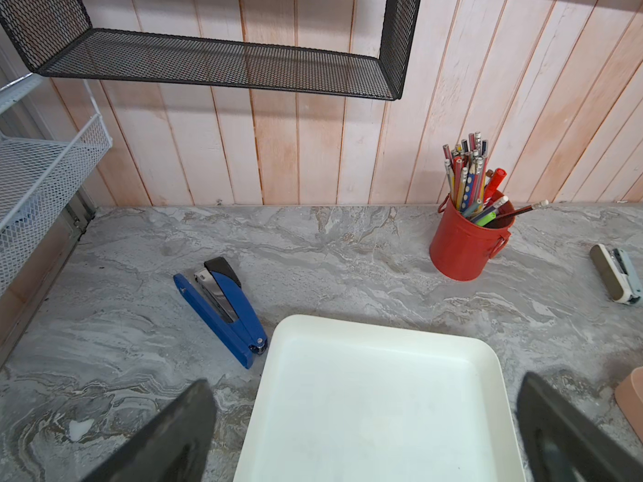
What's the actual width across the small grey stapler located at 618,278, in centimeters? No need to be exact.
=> Approximately 6 centimeters
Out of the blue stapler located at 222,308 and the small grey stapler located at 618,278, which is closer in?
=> The blue stapler
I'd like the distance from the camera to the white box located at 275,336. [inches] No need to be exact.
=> Approximately 14 inches
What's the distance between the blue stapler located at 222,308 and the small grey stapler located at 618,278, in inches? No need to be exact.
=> Approximately 23 inches
